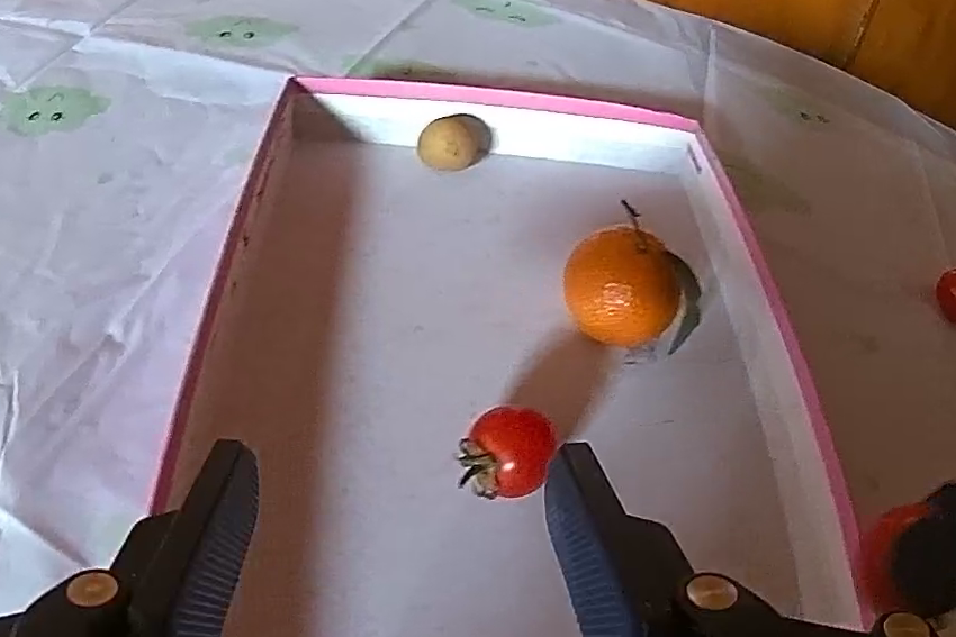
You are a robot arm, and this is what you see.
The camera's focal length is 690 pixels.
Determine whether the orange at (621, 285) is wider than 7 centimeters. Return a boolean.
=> false
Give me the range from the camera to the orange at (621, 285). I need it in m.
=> 0.211 meters
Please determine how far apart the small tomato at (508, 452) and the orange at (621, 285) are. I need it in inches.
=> 2.7 inches
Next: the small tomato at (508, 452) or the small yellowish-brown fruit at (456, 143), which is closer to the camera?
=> the small tomato
